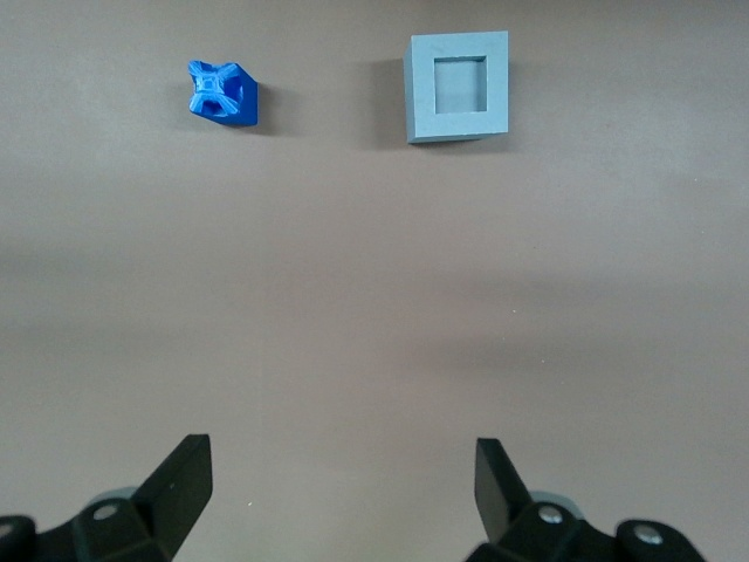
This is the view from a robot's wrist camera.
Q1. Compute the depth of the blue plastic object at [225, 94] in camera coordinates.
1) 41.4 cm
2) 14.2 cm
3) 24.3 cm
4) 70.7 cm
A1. 1)

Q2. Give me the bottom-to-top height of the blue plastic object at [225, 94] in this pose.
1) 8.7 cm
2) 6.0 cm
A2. 1)

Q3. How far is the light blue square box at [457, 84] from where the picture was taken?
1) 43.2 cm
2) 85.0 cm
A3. 1)

